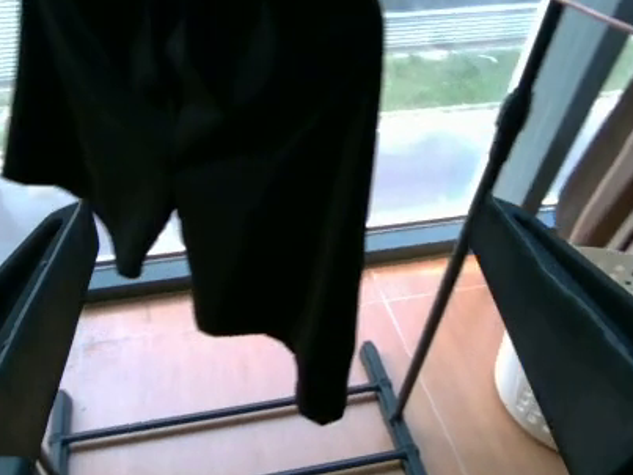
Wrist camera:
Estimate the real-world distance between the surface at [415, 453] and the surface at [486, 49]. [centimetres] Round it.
approximately 93 cm
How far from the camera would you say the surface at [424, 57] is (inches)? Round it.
approximately 48 in
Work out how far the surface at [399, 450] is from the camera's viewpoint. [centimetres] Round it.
approximately 114 cm
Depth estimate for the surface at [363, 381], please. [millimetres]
approximately 1274 mm
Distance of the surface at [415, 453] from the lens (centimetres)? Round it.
approximately 114 cm
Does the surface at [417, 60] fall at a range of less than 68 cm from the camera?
no
